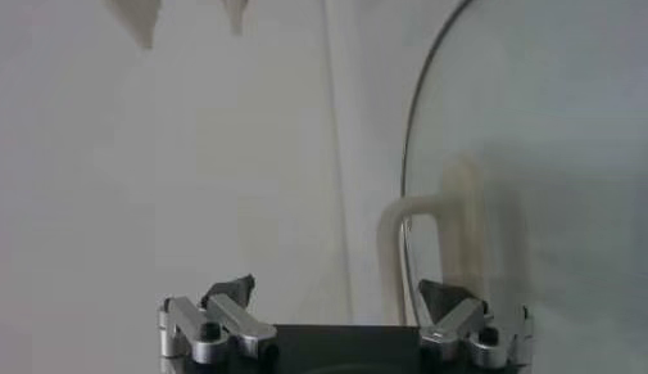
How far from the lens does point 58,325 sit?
54.3cm

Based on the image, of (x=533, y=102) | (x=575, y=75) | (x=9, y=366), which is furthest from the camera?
(x=9, y=366)

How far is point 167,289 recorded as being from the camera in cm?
56.3

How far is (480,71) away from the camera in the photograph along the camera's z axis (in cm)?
23.1

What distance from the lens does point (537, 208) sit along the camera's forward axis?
20.6 cm

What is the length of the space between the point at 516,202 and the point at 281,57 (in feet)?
1.384

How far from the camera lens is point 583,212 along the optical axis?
0.590 ft

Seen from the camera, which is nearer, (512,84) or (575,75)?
(575,75)

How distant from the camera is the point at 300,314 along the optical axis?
59.7cm

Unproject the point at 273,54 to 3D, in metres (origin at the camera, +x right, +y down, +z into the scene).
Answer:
(-0.067, -0.178, 0.565)

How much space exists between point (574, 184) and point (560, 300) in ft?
0.188

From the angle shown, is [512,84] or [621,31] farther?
[512,84]

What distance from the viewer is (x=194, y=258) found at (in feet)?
1.859

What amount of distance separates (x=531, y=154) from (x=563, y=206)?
1.14 inches

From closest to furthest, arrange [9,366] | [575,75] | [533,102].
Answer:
1. [575,75]
2. [533,102]
3. [9,366]

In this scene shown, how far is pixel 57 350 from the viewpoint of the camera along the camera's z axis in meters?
0.545

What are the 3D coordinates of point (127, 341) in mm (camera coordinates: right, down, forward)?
(-261, 205, 559)

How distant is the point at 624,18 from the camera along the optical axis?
14.9 cm

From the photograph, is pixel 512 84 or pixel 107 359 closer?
pixel 512 84

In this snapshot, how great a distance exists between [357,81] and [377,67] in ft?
0.208

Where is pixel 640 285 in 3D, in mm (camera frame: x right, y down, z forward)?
(120, 37, 159)

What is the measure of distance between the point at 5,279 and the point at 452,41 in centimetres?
59.0

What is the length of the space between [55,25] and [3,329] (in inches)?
15.35
